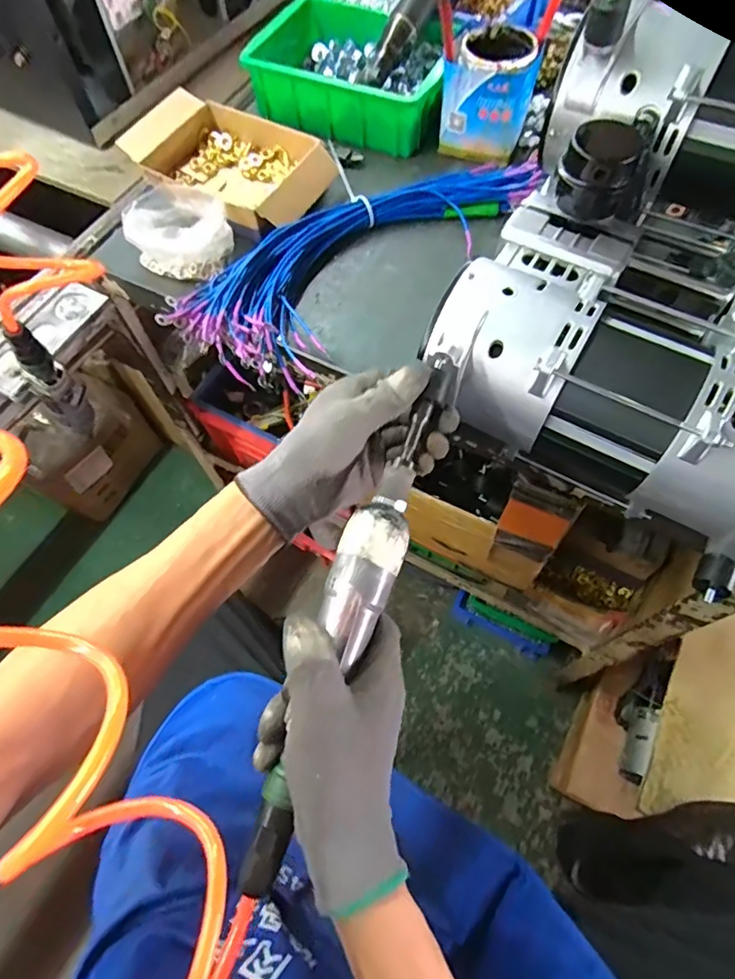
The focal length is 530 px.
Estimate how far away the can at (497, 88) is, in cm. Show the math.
Edges: (478, 27), (479, 161)
Physical span ~ 16.1 cm
Apparent span = sqrt((479 - 478)**2 + (161 - 27)**2) = 134 px
Distance from the camera = focal length * physical span / apparent span = 530 * 16.1 / 134 = 63.7 cm
